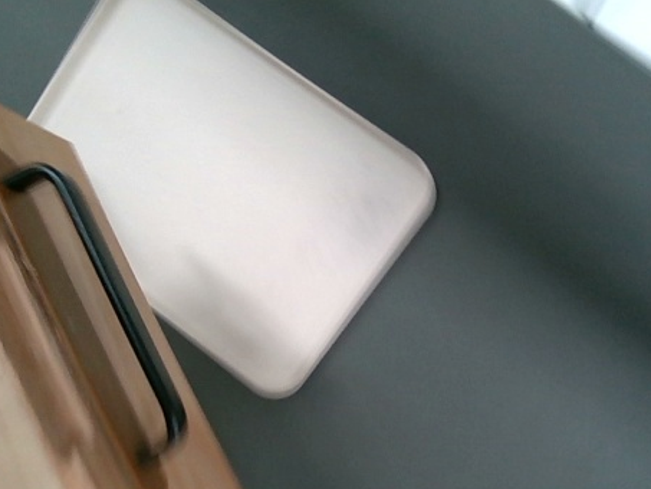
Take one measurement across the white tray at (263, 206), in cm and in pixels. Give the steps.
Actual size ≈ 38.6 cm
Edge pixels: (60, 66), (365, 295)
Size in the image = sqrt((365 - 60)^2 + (295 - 66)^2) = 381 px
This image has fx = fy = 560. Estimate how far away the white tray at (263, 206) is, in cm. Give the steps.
Depth = focal length * actual size / size in the image = 560 * 38.6 / 381 = 56.7 cm
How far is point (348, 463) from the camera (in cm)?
55.1
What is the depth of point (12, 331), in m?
0.217
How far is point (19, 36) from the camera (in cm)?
56.0
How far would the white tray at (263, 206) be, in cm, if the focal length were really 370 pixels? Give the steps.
Depth = focal length * actual size / size in the image = 370 * 38.6 / 381 = 37.5 cm
